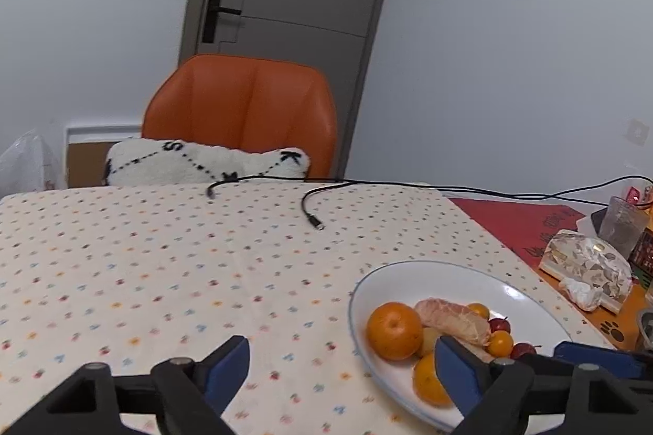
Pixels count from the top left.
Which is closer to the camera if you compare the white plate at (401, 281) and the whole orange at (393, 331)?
Should be the whole orange.

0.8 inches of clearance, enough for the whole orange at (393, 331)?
No

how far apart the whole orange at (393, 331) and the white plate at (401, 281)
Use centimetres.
About 8.5 centimetres, straight-line.

